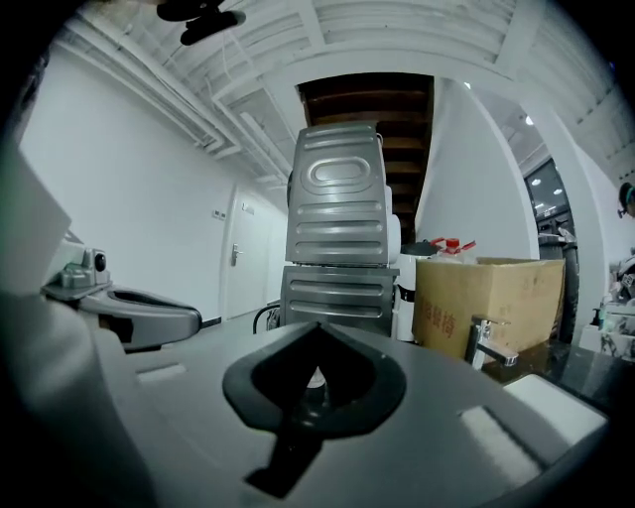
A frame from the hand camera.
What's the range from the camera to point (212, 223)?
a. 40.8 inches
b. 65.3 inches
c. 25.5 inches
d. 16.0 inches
b
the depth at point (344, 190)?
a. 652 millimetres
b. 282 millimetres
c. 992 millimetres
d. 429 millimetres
a
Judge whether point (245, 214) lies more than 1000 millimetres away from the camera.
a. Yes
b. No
a
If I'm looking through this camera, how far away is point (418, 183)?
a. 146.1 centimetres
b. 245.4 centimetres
a
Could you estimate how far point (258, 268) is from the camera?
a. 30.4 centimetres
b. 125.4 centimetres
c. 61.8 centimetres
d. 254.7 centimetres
d
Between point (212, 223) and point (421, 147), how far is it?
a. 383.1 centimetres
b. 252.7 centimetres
b
